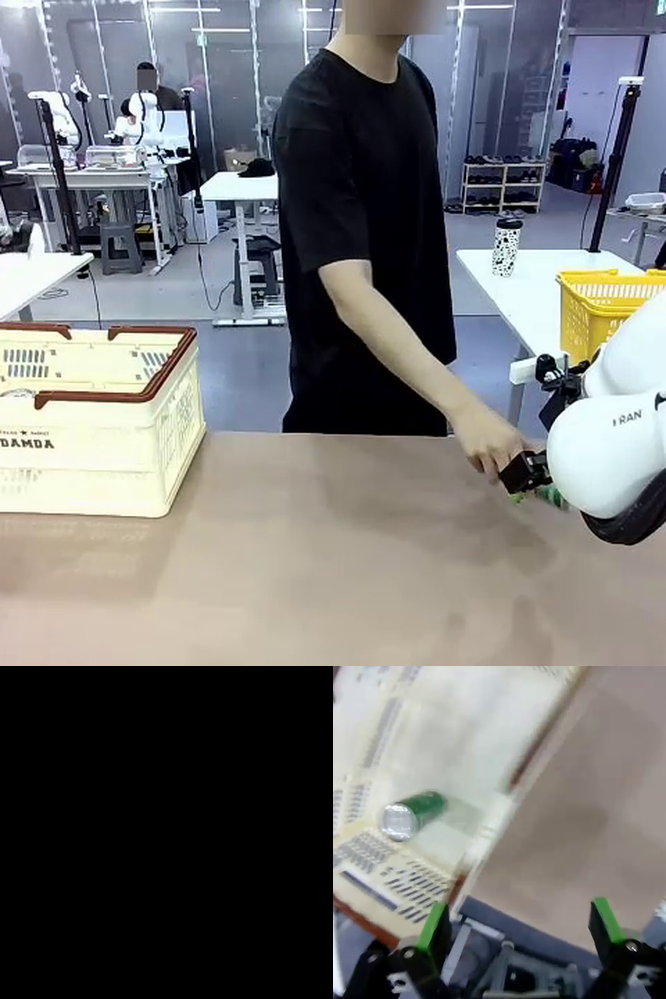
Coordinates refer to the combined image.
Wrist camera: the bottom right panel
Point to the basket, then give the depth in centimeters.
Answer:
(365, 849), 38.9 centimeters

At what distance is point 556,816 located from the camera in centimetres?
39.4

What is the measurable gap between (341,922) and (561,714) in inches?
36.56

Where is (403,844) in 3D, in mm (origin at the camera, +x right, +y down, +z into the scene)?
(-182, 22, 454)

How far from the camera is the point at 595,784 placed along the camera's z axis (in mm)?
367

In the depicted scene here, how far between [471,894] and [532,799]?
8.34 inches

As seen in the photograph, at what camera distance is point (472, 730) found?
1.229 ft

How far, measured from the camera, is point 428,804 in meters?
0.347

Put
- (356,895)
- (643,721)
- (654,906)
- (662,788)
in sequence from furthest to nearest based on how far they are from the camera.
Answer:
(654,906) > (662,788) > (643,721) > (356,895)

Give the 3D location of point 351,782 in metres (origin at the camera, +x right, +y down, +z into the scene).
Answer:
(-0.236, -0.078, 0.347)

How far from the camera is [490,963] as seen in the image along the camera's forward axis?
1635 mm

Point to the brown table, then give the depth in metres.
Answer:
[604, 791], 0.367 metres

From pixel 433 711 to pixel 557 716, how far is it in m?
0.284

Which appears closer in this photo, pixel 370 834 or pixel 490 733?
pixel 490 733

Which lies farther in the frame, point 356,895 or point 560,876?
point 560,876

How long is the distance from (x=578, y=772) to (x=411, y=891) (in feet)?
1.033

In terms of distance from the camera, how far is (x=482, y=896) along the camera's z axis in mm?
462

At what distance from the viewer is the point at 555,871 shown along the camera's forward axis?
0.423 metres

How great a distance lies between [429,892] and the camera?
38.5cm

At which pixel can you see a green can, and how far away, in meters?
(413, 811), 0.301 meters
